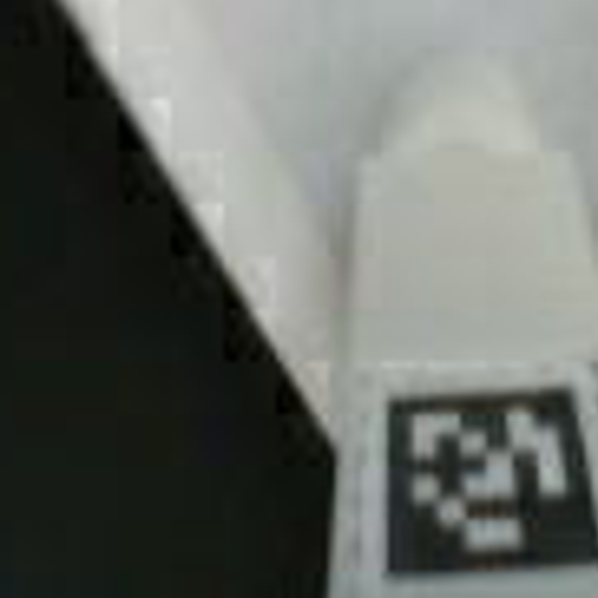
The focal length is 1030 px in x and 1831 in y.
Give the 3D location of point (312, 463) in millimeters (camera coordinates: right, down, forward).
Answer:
(3, 18, 199)

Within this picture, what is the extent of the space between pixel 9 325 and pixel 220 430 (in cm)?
3.9

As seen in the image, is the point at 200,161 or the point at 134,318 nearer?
the point at 200,161

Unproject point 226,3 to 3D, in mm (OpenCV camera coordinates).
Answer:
(-12, -29, 184)

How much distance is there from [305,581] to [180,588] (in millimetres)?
24

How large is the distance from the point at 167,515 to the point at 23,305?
34 mm

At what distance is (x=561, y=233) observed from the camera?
11.2 cm

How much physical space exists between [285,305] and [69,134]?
0.154 feet

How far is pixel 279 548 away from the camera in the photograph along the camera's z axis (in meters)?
0.202

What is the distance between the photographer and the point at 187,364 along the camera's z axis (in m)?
0.198

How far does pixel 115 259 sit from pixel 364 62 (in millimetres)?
50

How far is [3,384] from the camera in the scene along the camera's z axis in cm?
20.2

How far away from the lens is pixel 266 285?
0.171 metres

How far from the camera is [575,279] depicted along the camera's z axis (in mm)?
107

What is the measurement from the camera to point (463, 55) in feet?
0.591

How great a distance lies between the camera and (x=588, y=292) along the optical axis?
0.105 meters

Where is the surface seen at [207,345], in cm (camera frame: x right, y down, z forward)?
(-1.7, 0.5, 19.7)

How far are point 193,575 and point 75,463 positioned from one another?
2.5 centimetres

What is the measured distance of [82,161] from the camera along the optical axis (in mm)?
193
